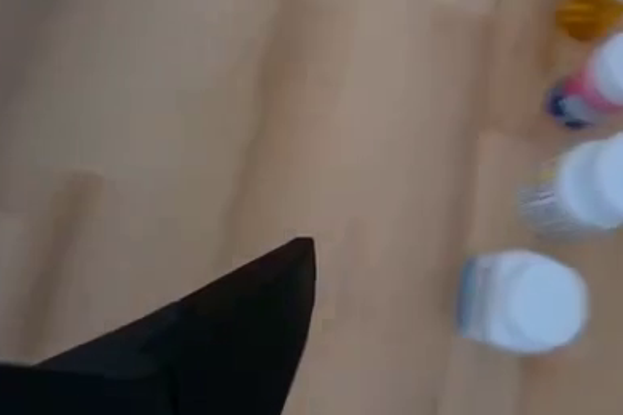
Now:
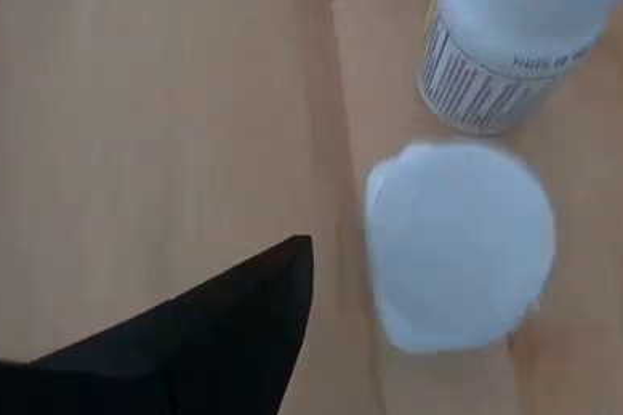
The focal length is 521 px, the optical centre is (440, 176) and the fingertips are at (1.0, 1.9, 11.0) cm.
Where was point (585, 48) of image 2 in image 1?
[618, 228]
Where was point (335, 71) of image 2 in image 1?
[473, 177]
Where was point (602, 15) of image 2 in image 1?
out of view
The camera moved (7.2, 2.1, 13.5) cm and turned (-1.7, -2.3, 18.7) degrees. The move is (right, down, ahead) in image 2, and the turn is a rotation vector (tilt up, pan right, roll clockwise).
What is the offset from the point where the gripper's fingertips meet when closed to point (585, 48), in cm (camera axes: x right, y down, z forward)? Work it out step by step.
In image 1: (618, 228)
Lens distortion: small
Corrected for the turn = (618, 228) rotated by (1.7, 2.3, -18.7) degrees = (646, 149)
Parallax in y = 149 - 48 = 101 px
Pixels from centre = 149 - 176 = -27 px
Depth = (focal length * move down - pixels from centre * move ahead) / parallax = (521 * 2.1 - (-27) * 13.5) / 101 = (1094.1 - (-364.5)) / 101 = 1458.6 / 101 = 14.4 cm
Right of the camera = (x - centre x) * depth / focal length = (585 - 440) * 14.4 / 521 = 4.0 cm
Down from the camera = (y - centre y) * depth / focal length = (48 - 176) * 14.4 / 521 = -3.5 cm
From the fingertips = (right, down, depth) - fingertips = (4.0, -3.5, 14.4) - (1.0, 1.9, 11.0) = (3.0, -5.4, 3.4) cm
Between the fingers? no
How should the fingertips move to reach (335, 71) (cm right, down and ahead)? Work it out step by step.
In image 1: (473, 177)
Lens distortion: small
Corrected for the turn = (473, 177) rotated by (1.7, 2.3, -18.7) degrees = (490, 148)
Parallax in x = 490 - 335 = 155 px
Pixels from centre = 490 - 440 = 50 px
Depth = (focal length * move right - pixels from centre * move ahead) / parallax = (521 * 7.2 - 50 * 13.5) / 155 = (3751.2 - 675) / 155 = 3076.2 / 155 = 19.8 cm
Right of the camera = (x - centre x) * depth / focal length = (335 - 440) * 19.8 / 521 = -4.0 cm
Down from the camera = (y - centre y) * depth / focal length = (71 - 176) * 19.8 / 521 = -4.0 cm
From the fingertips = (right, down, depth) - fingertips = (-4.0, -4.0, 19.8) - (1.0, 1.9, 11.0) = (-5.0, -5.9, 8.8) cm
Between the fingers? no
